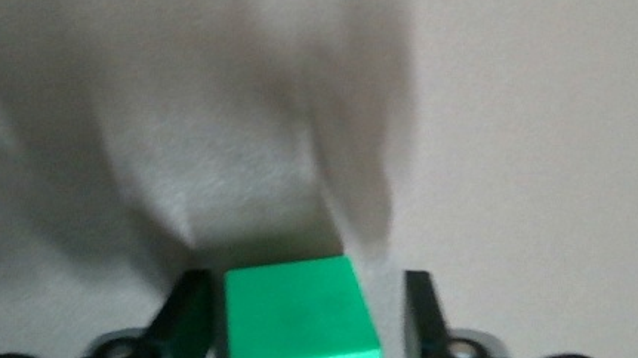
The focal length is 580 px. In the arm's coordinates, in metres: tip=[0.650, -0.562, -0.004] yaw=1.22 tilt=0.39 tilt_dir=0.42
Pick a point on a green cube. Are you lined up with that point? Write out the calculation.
Green cube: pixel (301, 332)
Where the gripper would land: (307, 325)
Error right in the picture ≈ -0.006 m
Error up in the picture ≈ 0.023 m
Picture right, in the arm's axes = (cos(yaw), sin(yaw)) = (cos(1.22), sin(1.22)) = (0.344, 0.939)
Picture up, in the arm's axes = (-sin(yaw), cos(yaw)) = (-0.939, 0.344)
Move = error right · picture right + error up · picture up = -0.006 · (0.344, 0.939) + 0.023 · (-0.939, 0.344) = (-0.024, 0.002) m
Goal = tip + move = (0.650, -0.562) + (-0.024, 0.002) = (0.626, -0.560) m
Distance to move = √((-0.024)² + 0.002²) = 0.024 m
Lined up (within 0.02 m)? 0.024 ≥ 0.02, so no
